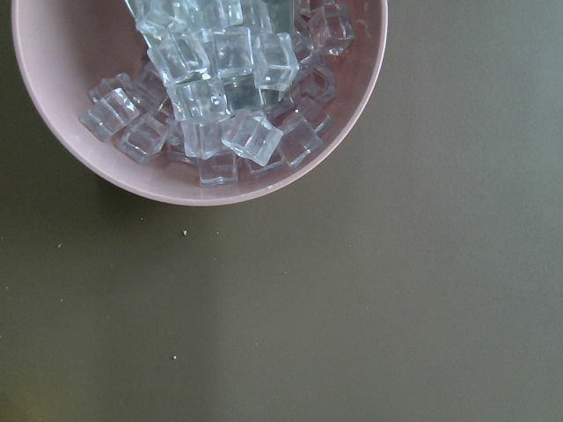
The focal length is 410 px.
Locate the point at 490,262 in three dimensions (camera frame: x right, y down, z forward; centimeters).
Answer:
(16.3, 4.1, 31.8)

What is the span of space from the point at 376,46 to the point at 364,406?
26.8 centimetres

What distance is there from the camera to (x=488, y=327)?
1.053 feet

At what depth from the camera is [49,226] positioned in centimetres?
31.8

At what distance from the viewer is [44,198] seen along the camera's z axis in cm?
31.7

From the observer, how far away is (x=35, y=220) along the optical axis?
317 mm

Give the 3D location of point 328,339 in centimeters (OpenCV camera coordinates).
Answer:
(3.6, 10.3, 32.2)

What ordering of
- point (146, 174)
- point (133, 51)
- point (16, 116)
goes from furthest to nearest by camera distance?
point (16, 116) > point (133, 51) > point (146, 174)

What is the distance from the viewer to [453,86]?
1.023ft

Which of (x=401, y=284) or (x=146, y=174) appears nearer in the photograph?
(x=146, y=174)

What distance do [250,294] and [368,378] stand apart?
0.115m

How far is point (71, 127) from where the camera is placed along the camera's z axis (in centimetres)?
23.2

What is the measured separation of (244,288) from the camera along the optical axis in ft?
1.049

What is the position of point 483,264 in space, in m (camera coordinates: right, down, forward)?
(0.157, 0.043, 0.319)

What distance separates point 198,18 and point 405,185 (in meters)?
0.190

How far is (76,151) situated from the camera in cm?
22.0

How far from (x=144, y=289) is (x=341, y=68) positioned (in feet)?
0.725

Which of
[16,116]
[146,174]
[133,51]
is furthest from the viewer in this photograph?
[16,116]

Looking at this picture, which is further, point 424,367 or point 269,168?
point 424,367

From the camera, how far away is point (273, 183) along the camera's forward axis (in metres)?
0.223

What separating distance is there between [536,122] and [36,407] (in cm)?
45.4

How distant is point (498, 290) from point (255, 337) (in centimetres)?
19.5

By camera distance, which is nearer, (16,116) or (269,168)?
(269,168)
